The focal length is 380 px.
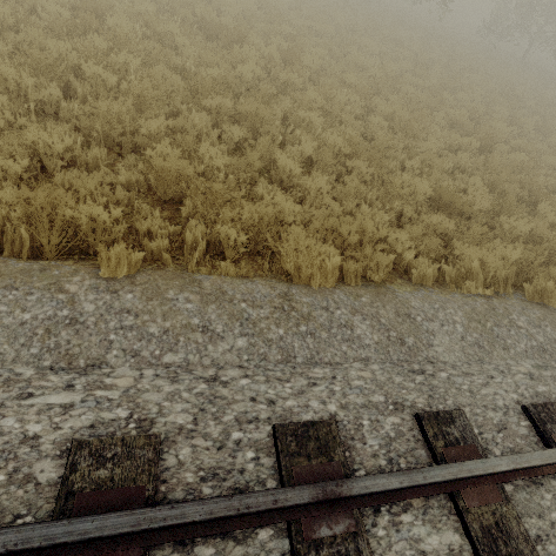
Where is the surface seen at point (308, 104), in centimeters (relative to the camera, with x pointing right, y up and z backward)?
(66, 372, -767)

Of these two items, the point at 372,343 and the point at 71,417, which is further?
the point at 372,343

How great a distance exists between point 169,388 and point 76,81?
5.62 metres

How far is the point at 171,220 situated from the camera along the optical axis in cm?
487

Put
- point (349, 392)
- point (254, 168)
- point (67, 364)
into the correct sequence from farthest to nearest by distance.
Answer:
1. point (254, 168)
2. point (349, 392)
3. point (67, 364)

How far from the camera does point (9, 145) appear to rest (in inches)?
177

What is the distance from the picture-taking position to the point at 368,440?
289 centimetres

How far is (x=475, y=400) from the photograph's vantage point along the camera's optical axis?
344 centimetres

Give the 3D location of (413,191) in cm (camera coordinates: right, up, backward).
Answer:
(248, 161, -663)

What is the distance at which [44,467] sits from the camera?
225cm

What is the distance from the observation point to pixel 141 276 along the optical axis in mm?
3596

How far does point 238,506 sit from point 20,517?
109cm

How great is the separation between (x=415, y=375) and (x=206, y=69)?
7.08m

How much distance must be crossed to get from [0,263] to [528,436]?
480cm

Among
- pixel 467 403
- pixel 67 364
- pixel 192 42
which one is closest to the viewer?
pixel 67 364

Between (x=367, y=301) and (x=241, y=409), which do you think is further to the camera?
(x=367, y=301)

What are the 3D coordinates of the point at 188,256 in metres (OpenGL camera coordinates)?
(-0.98, 0.25, -4.22)

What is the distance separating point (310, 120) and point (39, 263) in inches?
230

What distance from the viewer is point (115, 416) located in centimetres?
252

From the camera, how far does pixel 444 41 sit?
78.2 ft

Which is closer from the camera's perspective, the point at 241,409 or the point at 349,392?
the point at 241,409

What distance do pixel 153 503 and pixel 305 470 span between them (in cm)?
92

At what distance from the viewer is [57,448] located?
232 centimetres
